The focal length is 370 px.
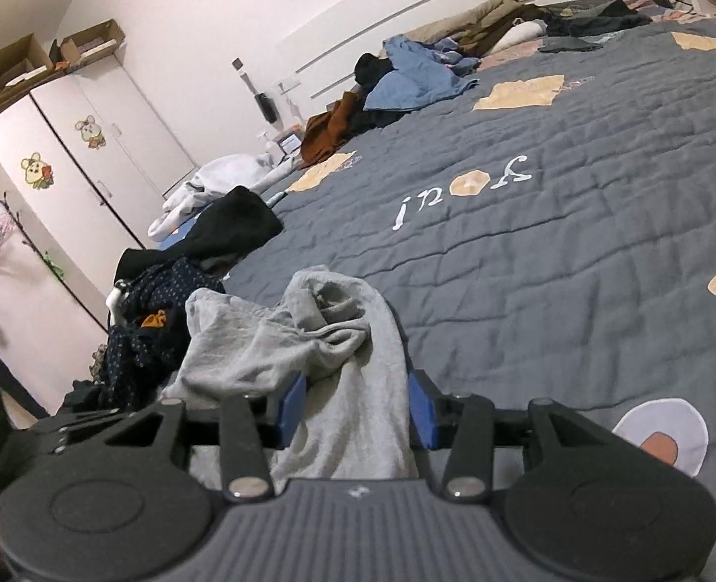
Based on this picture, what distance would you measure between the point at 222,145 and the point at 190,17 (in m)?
0.926

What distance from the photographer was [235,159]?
128.3 cm

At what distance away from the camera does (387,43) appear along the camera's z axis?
1063 mm

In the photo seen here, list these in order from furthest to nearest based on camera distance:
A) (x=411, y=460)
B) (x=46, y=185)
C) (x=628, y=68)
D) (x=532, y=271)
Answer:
(x=46, y=185), (x=628, y=68), (x=532, y=271), (x=411, y=460)

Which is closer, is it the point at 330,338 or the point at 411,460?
the point at 411,460

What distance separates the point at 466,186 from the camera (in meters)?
0.456

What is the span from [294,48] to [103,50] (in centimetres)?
148.3

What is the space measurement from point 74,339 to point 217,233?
196.3 cm

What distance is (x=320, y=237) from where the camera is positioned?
0.592 meters

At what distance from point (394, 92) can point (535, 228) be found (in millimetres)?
826

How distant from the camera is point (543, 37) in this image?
3.104 ft

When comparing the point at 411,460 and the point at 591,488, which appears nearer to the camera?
the point at 591,488

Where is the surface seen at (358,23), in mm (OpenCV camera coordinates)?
(5, -1242, 1396)

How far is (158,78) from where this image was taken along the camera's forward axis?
195.4 cm

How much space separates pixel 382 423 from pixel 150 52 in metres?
2.685

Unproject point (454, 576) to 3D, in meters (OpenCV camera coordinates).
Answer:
(0.012, 0.036, 0.036)

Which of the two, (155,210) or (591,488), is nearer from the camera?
(591,488)

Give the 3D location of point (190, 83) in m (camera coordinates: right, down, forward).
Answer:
(-1.082, -1.340, 1.944)

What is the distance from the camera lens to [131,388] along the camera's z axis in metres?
0.468

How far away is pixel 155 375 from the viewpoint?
20.14 inches

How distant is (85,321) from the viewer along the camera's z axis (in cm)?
194.7

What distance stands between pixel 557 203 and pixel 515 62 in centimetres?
81.2

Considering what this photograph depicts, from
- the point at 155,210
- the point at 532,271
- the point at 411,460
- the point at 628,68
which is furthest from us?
the point at 155,210
